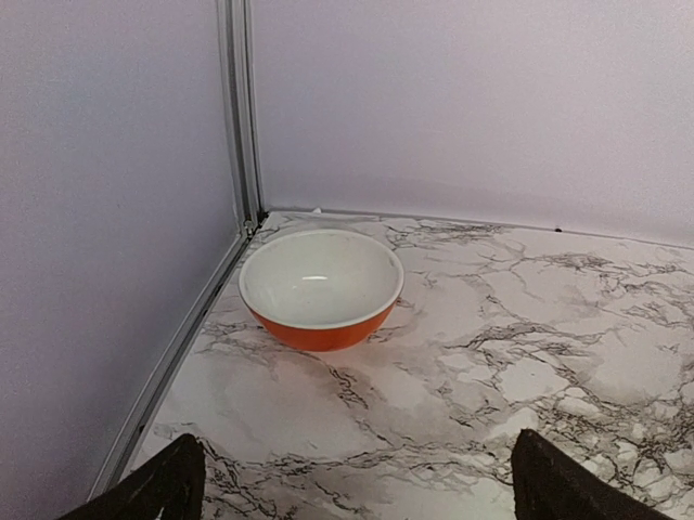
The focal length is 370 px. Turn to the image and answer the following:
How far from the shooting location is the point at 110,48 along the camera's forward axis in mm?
197

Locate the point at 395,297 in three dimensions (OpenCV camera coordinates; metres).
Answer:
(0.027, 0.020, 0.236)

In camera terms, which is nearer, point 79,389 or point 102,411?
point 79,389

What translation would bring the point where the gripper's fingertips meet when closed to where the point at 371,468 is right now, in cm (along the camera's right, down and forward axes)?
(1.0, 6.6, 10.1)

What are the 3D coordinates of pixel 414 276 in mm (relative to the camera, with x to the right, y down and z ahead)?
(59, 9, 350)

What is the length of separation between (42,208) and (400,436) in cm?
26.7

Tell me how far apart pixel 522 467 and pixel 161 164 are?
0.341 meters

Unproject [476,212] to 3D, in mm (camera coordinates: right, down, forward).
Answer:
(168, -74, 477)

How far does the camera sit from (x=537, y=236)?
0.420 meters

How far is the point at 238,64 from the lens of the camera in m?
0.382

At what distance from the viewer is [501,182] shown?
449 mm

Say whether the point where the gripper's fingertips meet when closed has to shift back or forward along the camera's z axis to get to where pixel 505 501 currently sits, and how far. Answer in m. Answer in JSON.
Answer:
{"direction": "forward", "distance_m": 0.077}

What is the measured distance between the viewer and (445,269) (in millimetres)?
360

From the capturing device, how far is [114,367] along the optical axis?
9.54 inches

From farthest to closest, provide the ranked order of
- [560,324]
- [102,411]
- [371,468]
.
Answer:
[560,324]
[102,411]
[371,468]

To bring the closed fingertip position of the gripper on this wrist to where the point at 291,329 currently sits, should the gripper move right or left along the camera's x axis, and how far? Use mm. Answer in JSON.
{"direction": "left", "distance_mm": 39}

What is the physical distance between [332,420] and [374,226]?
0.255 metres

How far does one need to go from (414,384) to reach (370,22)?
0.383m

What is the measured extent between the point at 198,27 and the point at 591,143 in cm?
49.8

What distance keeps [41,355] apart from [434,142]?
451mm

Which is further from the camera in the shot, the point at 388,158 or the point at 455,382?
the point at 388,158

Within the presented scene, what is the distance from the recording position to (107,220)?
0.233 metres

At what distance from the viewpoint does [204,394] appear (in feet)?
0.767

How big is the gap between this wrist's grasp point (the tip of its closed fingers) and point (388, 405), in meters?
0.146

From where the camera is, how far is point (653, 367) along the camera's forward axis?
0.240 meters

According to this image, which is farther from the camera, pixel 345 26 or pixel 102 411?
pixel 345 26

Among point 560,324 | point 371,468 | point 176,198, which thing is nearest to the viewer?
point 371,468
